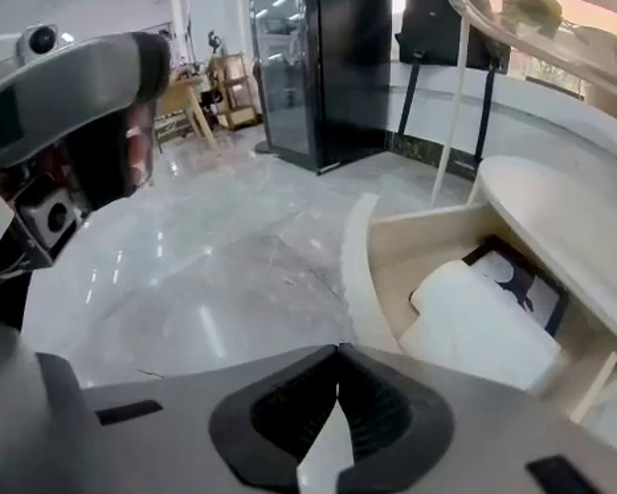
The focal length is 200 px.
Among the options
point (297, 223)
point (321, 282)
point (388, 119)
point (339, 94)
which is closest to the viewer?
point (321, 282)

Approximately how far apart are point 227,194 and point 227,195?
0.013m

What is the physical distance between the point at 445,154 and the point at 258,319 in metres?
0.452

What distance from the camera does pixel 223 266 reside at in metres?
0.433

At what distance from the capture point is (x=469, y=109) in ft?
1.537

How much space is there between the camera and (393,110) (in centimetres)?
72.5

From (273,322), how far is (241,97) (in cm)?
238.9

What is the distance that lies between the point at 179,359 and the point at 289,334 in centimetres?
19.5

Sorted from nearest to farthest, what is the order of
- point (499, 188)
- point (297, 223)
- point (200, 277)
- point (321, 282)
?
point (499, 188), point (321, 282), point (200, 277), point (297, 223)

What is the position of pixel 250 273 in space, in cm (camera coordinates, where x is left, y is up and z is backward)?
(11.9, -5.4, -40.8)

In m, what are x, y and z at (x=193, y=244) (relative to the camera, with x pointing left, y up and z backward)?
(0.307, 0.007, -0.511)

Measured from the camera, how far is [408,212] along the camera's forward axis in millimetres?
501

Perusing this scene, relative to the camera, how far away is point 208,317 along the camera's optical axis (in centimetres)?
34.2

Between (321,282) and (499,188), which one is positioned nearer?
(499,188)

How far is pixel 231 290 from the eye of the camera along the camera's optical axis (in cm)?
38.0

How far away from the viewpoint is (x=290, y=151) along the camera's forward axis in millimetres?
798

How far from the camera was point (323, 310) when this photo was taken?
12.72 inches

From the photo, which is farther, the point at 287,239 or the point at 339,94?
the point at 339,94

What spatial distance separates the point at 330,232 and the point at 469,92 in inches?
26.61

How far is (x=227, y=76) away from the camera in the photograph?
1.637 m

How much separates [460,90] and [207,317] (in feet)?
1.934

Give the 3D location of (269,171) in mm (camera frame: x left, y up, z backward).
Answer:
(169, 316, -815)

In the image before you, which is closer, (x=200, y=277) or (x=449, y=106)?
(x=200, y=277)
